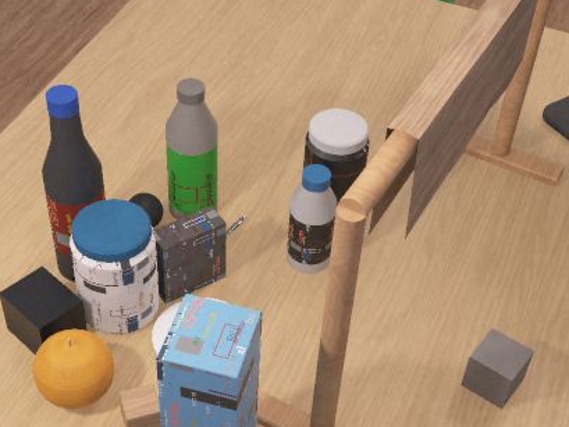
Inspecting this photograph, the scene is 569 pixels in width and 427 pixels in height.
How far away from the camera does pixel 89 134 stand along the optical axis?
1255mm

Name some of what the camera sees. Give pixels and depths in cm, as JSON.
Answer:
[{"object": "jar", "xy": [116, 266], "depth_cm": 95.1}, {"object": "bottle", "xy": [312, 221], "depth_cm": 104.5}, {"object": "box", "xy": [209, 399], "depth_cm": 77.4}]

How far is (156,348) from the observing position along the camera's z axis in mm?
1008

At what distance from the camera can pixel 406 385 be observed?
995 millimetres

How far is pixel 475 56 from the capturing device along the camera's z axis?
0.862 m

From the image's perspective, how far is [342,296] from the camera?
78.2cm

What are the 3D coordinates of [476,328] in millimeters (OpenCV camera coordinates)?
(204, 123, 1055)

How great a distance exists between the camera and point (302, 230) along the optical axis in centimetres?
105.6

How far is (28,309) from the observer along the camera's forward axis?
96.6 centimetres

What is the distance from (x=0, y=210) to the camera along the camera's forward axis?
114.8 centimetres
